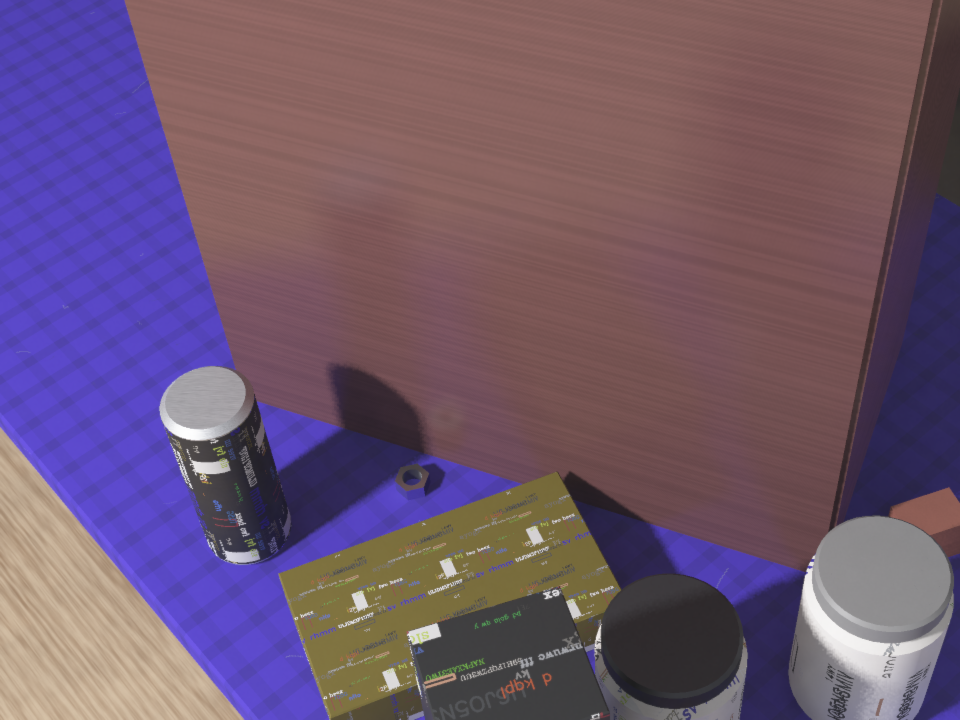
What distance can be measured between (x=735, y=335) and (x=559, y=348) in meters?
0.109

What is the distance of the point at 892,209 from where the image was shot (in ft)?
2.138

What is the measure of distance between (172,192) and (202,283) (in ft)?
0.342

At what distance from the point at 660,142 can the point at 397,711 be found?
35.1 cm

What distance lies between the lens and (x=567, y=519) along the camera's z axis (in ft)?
2.847

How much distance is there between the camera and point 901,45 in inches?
23.00

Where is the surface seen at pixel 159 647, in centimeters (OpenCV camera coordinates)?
(-37.0, 33.2, 170.7)

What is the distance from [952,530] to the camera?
0.854m

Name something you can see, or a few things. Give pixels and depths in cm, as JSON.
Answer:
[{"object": "jar", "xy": [671, 652], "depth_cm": 74.3}, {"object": "box", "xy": [435, 584], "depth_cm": 84.5}]

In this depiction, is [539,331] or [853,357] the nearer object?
[853,357]

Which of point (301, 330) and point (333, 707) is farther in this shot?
point (301, 330)

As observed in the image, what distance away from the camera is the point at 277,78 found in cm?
74.8

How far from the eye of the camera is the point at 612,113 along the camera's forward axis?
2.207 feet

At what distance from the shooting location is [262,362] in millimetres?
953

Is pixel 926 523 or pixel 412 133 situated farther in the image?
pixel 926 523

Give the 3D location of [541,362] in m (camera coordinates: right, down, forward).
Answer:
(0.035, 0.001, 0.832)

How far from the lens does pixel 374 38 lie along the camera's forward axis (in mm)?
699

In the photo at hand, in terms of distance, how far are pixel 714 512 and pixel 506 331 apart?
0.169 metres
